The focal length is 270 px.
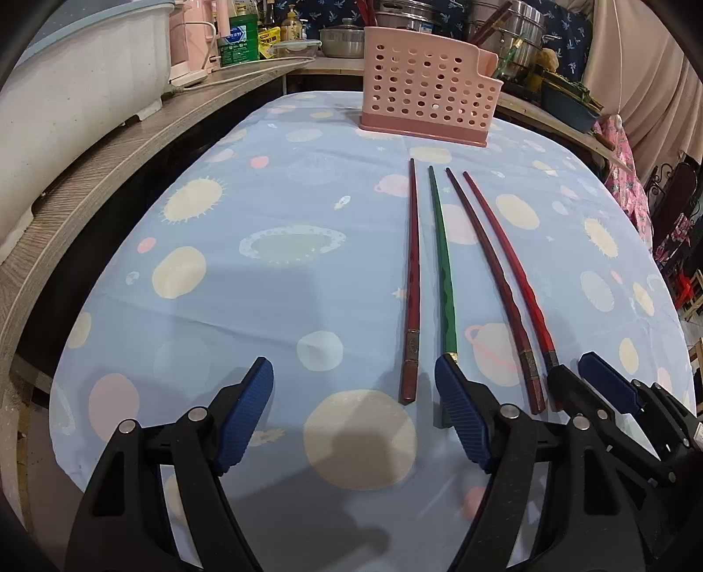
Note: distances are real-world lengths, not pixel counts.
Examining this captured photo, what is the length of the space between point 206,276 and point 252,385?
10.3 centimetres

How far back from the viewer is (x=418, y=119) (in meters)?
0.29

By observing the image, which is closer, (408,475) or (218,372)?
(408,475)

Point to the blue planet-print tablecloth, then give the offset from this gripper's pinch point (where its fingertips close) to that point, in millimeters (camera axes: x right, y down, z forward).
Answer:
(263, 308), offset (-52, -21, 22)

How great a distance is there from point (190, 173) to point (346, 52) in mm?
748

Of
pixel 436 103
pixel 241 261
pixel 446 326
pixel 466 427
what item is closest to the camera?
pixel 466 427

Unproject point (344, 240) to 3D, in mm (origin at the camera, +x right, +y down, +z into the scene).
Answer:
(-6, -31, 186)

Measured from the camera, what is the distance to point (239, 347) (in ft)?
0.45

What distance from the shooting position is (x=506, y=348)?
141 mm

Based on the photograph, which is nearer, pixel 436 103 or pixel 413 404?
pixel 413 404

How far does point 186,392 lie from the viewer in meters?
0.12

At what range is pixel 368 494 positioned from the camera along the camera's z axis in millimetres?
96

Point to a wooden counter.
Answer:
(88, 176)

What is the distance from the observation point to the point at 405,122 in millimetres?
299

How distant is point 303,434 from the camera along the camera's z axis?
11.2 cm

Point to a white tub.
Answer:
[65, 109]

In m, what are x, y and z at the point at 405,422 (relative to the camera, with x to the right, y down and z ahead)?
(0.026, 0.066, 0.117)

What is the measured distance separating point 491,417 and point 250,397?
0.09m

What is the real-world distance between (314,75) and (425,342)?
675mm

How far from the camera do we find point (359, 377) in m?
0.13
